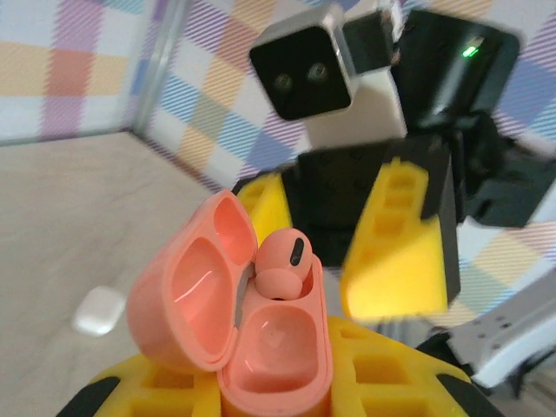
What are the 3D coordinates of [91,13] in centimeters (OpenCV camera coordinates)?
(-32.3, -34.9, 60.1)

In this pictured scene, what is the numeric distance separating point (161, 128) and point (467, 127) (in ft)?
2.56

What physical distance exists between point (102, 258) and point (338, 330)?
1.559 feet

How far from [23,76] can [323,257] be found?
24.44 inches

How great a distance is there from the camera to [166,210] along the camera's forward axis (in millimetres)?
638

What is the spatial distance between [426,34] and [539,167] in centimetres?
12.1

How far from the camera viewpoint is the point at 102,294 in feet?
1.34

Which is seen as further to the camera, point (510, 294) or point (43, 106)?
point (510, 294)

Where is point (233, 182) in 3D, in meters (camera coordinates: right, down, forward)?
(-0.098, -0.068, 0.839)

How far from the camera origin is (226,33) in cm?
74.1

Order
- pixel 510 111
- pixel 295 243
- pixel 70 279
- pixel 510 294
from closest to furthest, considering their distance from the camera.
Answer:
pixel 295 243 → pixel 70 279 → pixel 510 111 → pixel 510 294

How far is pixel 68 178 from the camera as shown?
1.906 ft

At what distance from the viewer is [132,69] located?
2.507 ft

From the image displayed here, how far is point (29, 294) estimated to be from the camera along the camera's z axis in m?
0.39

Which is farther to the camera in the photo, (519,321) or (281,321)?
(519,321)

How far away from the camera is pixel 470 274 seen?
0.70m

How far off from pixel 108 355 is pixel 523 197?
41.4cm

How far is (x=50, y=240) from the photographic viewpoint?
0.46 meters

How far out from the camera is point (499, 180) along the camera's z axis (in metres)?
0.22

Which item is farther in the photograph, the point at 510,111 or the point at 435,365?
the point at 510,111

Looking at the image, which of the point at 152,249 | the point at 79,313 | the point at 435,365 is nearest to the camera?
the point at 435,365

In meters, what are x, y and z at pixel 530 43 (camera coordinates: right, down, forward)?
(0.428, -0.276, 0.562)

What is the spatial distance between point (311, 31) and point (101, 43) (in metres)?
0.67
